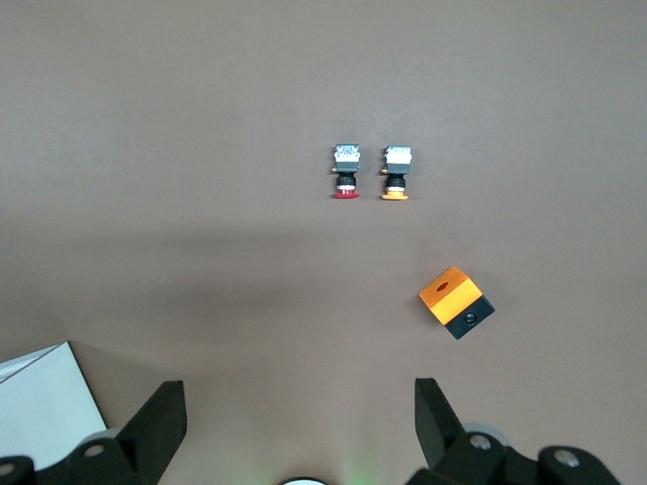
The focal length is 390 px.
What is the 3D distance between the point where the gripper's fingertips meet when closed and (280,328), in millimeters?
492

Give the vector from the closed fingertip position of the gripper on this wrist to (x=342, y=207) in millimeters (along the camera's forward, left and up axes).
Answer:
(442, -36, 116)

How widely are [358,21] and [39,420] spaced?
28.50 inches

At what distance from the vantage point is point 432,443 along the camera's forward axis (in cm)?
12.9

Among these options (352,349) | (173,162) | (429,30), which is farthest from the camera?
(352,349)

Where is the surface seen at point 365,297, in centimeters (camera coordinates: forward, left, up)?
(63.3, -6.4, -8.6)

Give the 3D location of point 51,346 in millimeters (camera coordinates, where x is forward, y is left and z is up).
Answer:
(652, 463, -172)

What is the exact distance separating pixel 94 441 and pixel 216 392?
604 mm

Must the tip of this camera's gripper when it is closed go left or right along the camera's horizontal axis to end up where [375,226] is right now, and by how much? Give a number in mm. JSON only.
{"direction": "right", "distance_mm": 88}

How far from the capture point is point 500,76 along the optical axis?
0.57 metres

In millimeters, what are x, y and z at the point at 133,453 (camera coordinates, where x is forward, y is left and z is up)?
(113, 56, -61)

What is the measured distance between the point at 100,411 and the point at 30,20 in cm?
62.7

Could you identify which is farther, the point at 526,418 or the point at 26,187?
the point at 526,418

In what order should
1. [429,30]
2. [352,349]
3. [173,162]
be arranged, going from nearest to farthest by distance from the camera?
1. [429,30]
2. [173,162]
3. [352,349]

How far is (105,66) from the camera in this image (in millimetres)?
571

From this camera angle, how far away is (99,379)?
0.66 meters

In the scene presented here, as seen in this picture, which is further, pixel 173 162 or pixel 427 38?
pixel 173 162

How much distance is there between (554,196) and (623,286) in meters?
0.19

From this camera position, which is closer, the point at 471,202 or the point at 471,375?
the point at 471,202

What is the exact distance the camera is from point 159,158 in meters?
0.59

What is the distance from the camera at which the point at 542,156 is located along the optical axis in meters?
0.59

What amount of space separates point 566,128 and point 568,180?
0.08 metres

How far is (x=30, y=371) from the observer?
556 mm

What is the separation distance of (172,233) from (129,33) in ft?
0.98

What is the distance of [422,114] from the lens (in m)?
0.58

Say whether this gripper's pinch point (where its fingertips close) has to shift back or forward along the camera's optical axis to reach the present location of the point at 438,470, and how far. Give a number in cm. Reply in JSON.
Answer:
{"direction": "back", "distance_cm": 7.1}

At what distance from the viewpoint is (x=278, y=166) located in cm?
59.6
